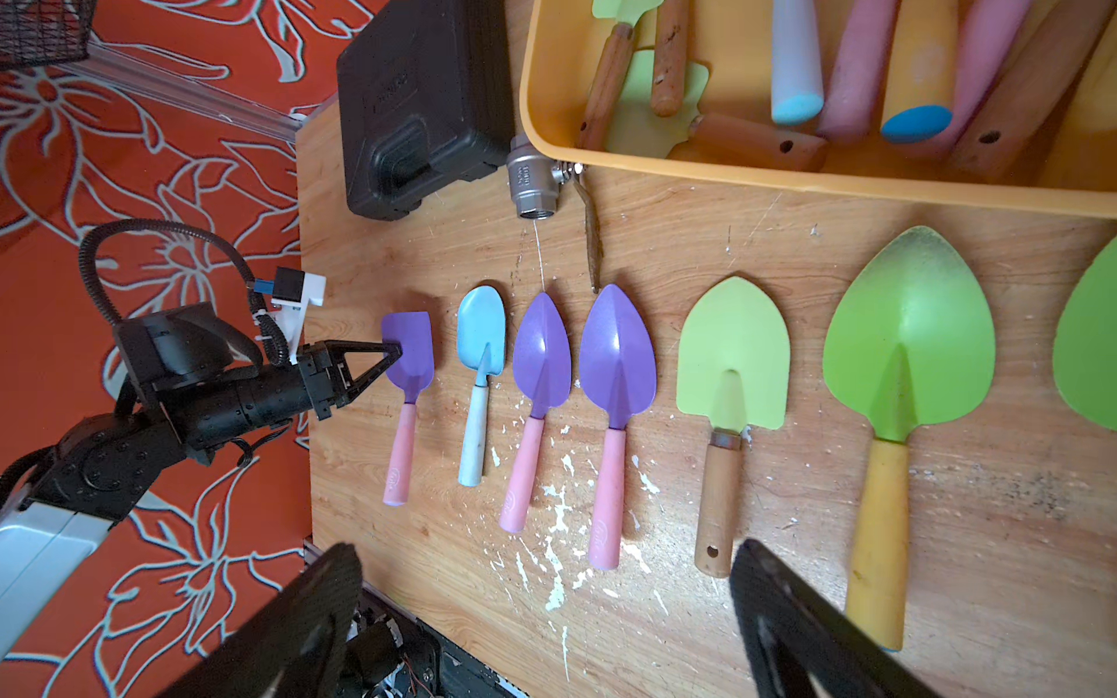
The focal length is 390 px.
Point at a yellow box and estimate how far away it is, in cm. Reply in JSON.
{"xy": [739, 52], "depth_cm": 26.7}
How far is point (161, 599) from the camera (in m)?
0.598
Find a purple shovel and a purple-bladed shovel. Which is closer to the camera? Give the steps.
Purple shovel: pixel (405, 328), depth ≈ 47.6 cm
Purple-bladed shovel: pixel (541, 359), depth ≈ 38.1 cm
Comparison: 38.1 < 47.6
Closer: purple-bladed shovel
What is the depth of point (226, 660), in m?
0.063
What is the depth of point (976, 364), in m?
0.205
